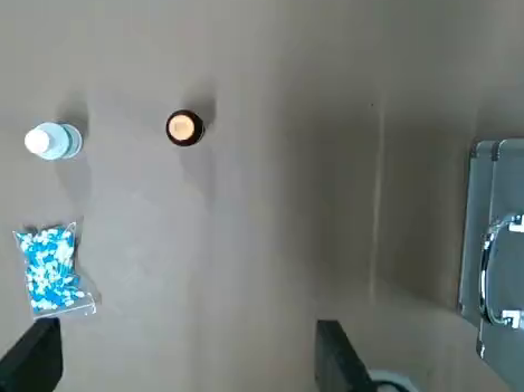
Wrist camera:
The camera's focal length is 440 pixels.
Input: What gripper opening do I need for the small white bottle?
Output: To grasp the small white bottle, the gripper must open about 0.045 meters.
